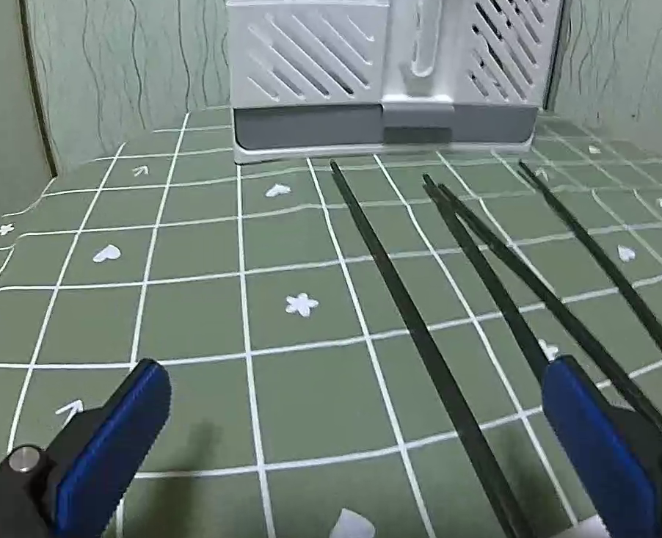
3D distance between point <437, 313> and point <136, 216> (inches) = 7.1
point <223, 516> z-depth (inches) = 4.9
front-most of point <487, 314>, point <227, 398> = point <227, 398>
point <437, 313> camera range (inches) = 7.7
